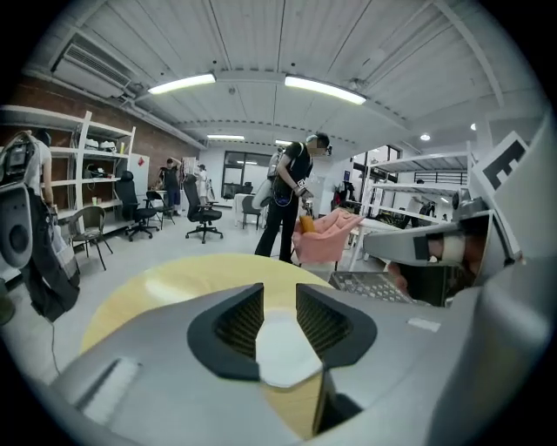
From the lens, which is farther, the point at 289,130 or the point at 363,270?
the point at 289,130

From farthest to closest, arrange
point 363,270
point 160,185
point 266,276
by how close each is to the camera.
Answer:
point 160,185
point 363,270
point 266,276

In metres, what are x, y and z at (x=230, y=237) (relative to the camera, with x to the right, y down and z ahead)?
(-0.916, 0.327, 2.496)

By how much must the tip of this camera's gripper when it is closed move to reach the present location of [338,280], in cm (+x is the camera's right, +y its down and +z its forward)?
(25.0, 19.6, 38.5)

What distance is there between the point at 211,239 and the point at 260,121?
3370mm

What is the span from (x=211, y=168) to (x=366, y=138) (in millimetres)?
5611

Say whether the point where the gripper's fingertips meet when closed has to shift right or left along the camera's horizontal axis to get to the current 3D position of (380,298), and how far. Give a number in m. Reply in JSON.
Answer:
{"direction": "right", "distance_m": 0.401}

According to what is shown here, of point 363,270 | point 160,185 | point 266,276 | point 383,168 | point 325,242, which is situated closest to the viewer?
point 266,276

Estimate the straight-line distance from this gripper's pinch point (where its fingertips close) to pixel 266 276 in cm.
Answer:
29.9

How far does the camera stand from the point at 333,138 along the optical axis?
359.8 cm

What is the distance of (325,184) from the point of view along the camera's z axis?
18.041 feet

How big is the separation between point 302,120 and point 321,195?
326.4cm

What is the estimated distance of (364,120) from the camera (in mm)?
2202

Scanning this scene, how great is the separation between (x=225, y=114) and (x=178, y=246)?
11.143ft

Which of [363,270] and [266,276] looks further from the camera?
[363,270]

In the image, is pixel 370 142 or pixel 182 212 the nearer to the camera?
pixel 370 142

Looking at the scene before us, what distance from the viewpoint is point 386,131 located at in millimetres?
2230

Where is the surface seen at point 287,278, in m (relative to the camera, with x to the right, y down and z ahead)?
(0.034, 0.179, 0.387)

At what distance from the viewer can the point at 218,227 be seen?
2.882 m

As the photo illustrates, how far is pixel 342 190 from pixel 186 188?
19.111 feet

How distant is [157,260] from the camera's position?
1.332 m

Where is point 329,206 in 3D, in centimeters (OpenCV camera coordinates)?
(237.1, -66.9, 564.2)

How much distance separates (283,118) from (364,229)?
10.679 feet

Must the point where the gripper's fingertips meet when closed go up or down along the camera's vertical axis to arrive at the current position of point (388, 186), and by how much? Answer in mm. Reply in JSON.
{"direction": "up", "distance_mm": 681}

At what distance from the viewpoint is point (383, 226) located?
148.1 centimetres

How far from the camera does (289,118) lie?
9.308ft

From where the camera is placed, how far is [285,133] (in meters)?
3.508
